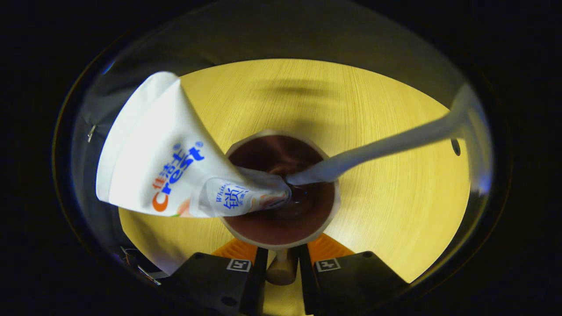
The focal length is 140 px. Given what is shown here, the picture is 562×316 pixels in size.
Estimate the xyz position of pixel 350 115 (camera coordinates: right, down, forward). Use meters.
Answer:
(0.106, -0.083, 0.187)

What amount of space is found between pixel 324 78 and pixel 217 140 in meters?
0.233

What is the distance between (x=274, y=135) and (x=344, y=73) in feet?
0.837

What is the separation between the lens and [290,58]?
231 millimetres

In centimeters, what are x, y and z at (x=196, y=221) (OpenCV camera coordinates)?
(-14.4, 11.4, 18.8)

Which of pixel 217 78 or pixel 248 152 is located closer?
pixel 248 152

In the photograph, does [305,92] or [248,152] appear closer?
[248,152]

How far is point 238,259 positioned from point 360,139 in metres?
0.208

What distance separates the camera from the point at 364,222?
15.0 centimetres

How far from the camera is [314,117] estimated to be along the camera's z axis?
7.71 inches

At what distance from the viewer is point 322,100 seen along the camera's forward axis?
0.201 metres

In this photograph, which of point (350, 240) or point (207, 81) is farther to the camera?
point (207, 81)

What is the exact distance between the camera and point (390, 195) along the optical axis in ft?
0.496

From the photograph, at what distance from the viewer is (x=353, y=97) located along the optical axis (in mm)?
193

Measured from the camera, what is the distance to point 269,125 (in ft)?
0.673

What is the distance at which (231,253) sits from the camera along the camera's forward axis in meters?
0.076

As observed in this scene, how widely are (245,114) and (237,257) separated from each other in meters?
0.221

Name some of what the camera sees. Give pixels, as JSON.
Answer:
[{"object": "worktop", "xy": [395, 219]}, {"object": "cup", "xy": [287, 228]}]
